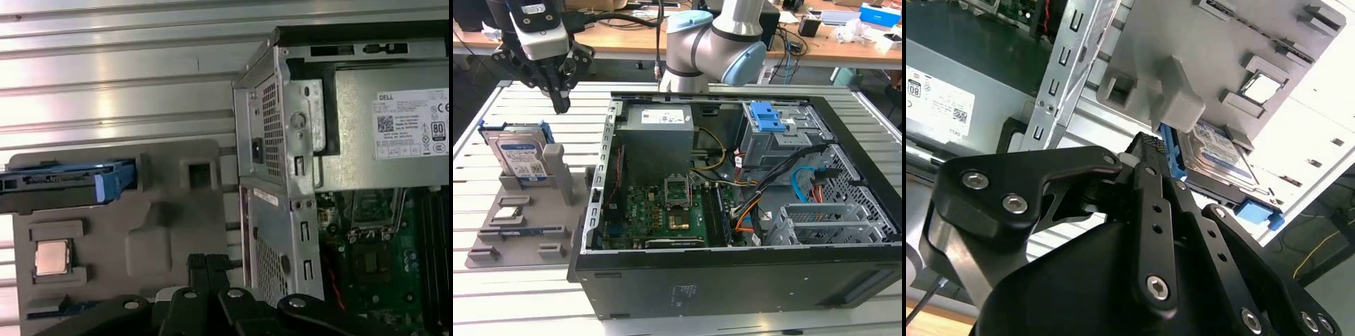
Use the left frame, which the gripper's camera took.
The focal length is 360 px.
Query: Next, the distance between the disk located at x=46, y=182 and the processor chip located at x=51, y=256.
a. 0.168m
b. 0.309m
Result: a.
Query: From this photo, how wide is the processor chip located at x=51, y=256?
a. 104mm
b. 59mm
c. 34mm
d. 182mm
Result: c.
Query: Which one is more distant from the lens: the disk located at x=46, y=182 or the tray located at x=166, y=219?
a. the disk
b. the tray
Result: b.
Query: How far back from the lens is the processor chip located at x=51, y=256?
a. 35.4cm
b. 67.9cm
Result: a.
